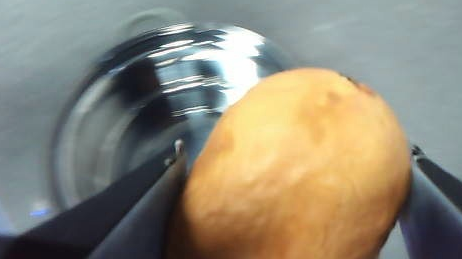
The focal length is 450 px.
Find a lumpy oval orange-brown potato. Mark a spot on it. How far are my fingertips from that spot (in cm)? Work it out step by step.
Where the fingertips would meet: at (289, 153), depth ≈ 13.4 cm
Lumpy oval orange-brown potato: at (298, 185), depth ≈ 9.2 cm
Ahead = object depth − fingertip depth = 9.2 − 13.4 = -4.2 cm
Right of the fingertips ≈ 0.2 cm
Down from the fingertips ≈ -0.2 cm
Distance = √(ahead² + right² + down²) = √((-4.2)² + 0.2² + (-0.2)²) = 4.2 cm
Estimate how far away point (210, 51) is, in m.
0.46
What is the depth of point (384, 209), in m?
0.10
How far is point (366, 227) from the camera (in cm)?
9.5
